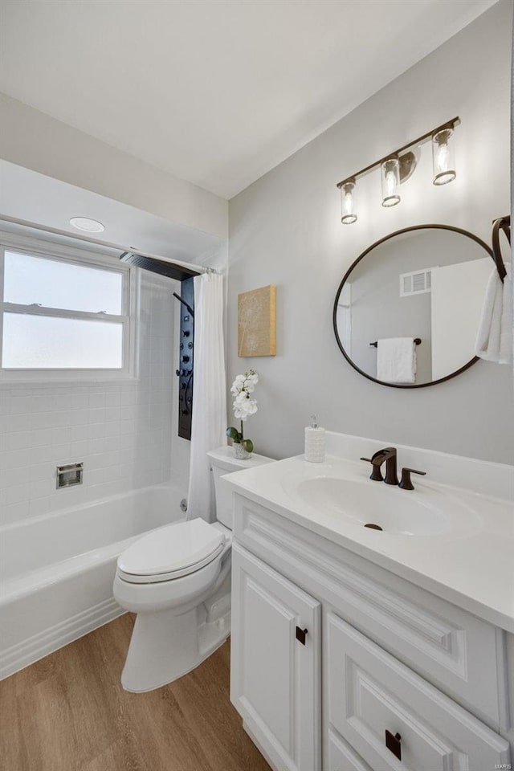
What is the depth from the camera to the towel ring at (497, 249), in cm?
85.6
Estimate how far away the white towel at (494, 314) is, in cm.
83.3
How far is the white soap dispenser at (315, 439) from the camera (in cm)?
130.3
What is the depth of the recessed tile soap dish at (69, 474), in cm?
207.4
